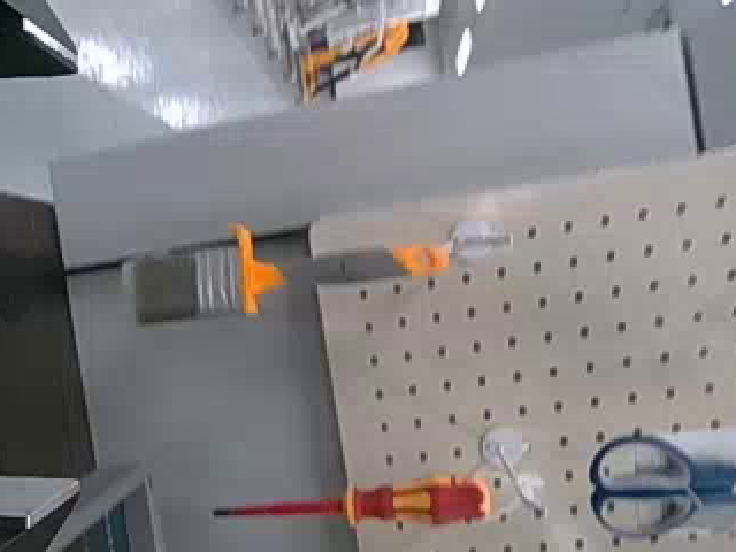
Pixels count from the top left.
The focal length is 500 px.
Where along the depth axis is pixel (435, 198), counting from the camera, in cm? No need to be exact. 46 cm or so.
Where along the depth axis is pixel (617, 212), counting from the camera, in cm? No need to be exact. 42 cm or so.
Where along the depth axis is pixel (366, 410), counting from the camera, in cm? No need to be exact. 43 cm or so.
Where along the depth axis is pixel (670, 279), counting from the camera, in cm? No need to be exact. 41 cm or so.
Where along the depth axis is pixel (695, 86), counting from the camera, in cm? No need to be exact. 45 cm or so.
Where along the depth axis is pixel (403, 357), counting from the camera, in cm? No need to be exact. 43 cm or so.
